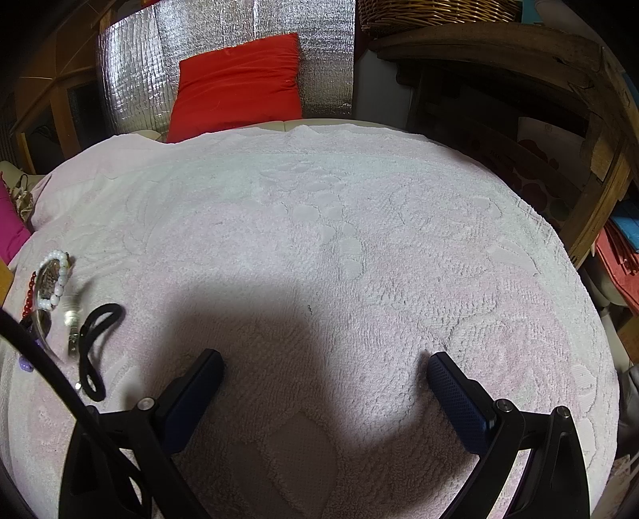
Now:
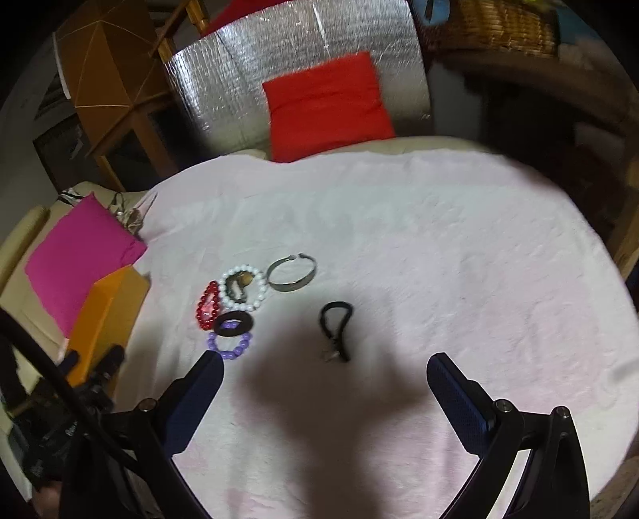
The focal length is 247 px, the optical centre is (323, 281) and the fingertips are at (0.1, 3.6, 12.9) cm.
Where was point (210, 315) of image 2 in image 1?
[24, 313]
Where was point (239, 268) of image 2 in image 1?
[52, 256]
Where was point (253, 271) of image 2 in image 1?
[59, 258]
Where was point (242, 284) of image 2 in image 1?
[55, 274]
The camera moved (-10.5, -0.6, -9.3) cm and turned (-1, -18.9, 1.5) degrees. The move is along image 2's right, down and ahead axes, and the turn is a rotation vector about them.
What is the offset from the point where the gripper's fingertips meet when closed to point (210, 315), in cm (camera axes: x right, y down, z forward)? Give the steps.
Match in image 1: (24, 313)
Lens distortion: too large to triangulate
Depth by eye ≈ 28.8 cm
Right of the camera ≈ -14.3 cm
Down from the camera ≈ 4.2 cm
From the fingertips = (right, down, depth) - fingertips = (-14.3, 4.2, 28.8) - (0.1, 3.6, 12.9) = (-14.4, 0.6, 15.9) cm
Between the fingers? no
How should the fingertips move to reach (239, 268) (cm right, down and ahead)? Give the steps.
Match in image 1: (52, 256)
Lens distortion: too large to triangulate
Depth by eye ≈ 29.8 cm
Right of the camera ≈ -10.5 cm
Down from the camera ≈ -1.6 cm
From the fingertips = (right, down, depth) - fingertips = (-10.5, -1.6, 29.8) - (0.1, 3.6, 12.9) = (-10.6, -5.2, 16.9) cm
Between the fingers? no
